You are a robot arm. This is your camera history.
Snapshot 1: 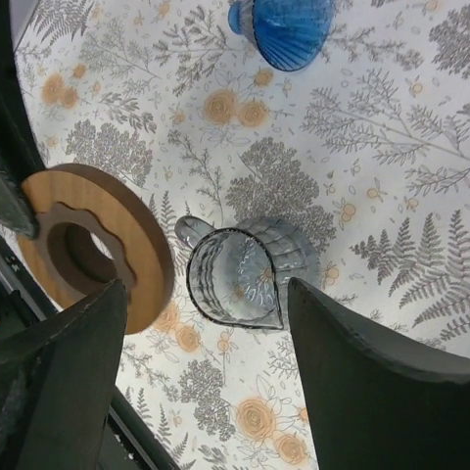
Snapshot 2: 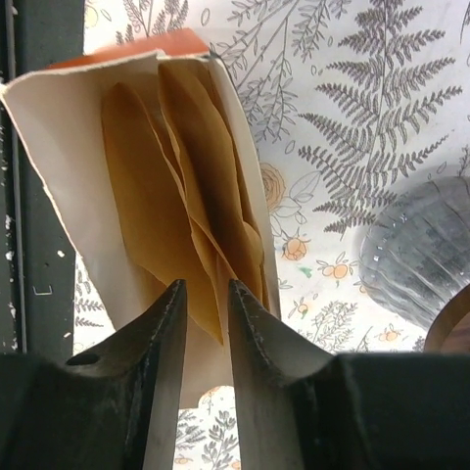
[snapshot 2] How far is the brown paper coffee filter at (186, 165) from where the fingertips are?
Approx. 50 millimetres.
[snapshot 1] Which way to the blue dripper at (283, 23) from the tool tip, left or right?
Right.
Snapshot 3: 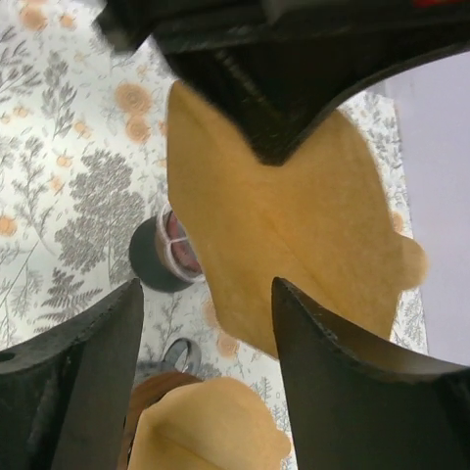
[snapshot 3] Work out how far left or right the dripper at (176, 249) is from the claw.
Left: 25 millimetres.
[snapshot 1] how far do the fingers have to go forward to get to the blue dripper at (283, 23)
Approx. 301 millimetres.
